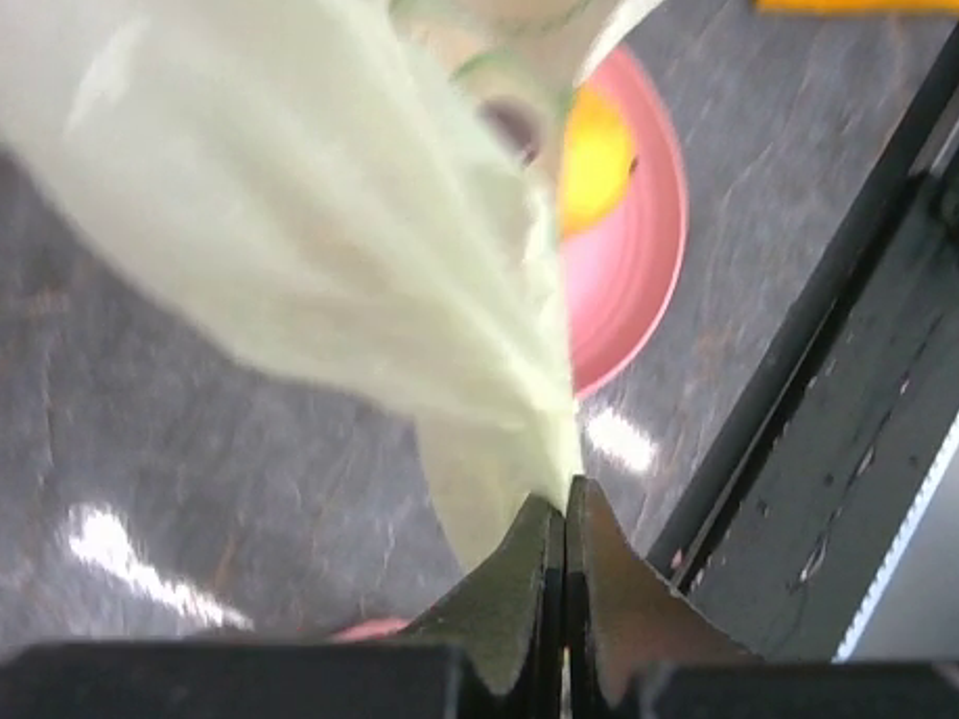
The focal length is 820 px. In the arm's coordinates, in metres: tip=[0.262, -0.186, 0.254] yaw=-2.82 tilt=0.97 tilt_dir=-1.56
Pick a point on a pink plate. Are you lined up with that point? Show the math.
Pink plate: at (621, 266)
Spot straight below the gripper: (358, 449)
Gap right in the picture ≈ 0.129 m
Gap up in the picture ≈ 0.091 m
Picture right, in the arm's axes = (cos(yaw), sin(yaw)) = (cos(-2.82), sin(-2.82)) = (-0.949, -0.316)
Picture up, in the arm's axes = (-sin(yaw), cos(yaw)) = (0.316, -0.949)
Move = gap right · picture right + gap up · picture up = 0.129 · (-0.949, -0.316) + 0.091 · (0.316, -0.949) = (-0.094, -0.127) m
Goal = tip + move = (0.262, -0.186) + (-0.094, -0.127) = (0.168, -0.313) m
Length of the move = √((-0.094)² + (-0.127)²) = 0.158 m
Lined up (within 0.02 m)? 0.158 ≥ 0.02, so no
